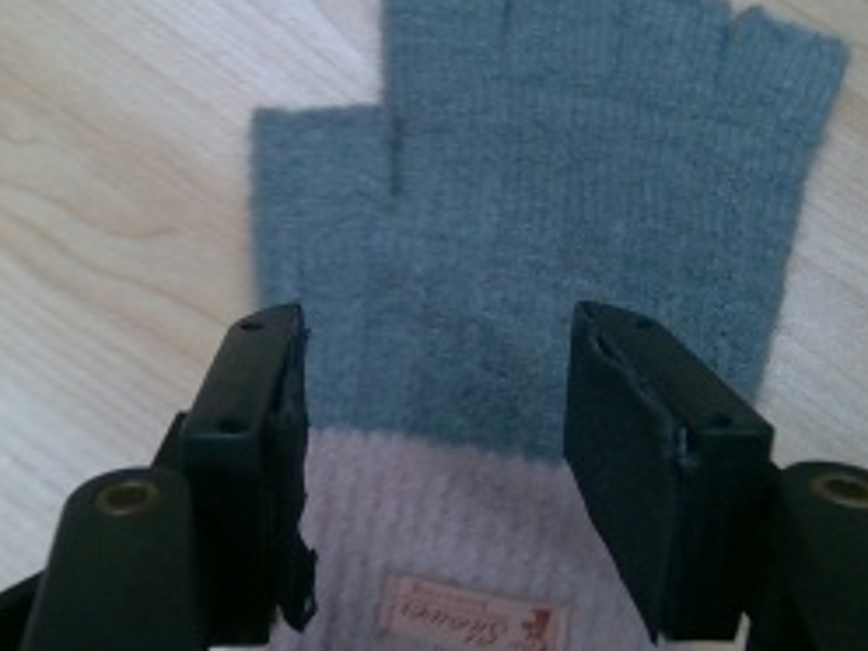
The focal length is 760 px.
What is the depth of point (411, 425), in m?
0.144
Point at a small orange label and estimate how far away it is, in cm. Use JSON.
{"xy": [484, 624], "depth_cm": 13.8}
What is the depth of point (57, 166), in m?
0.164
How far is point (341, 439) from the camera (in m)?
0.144
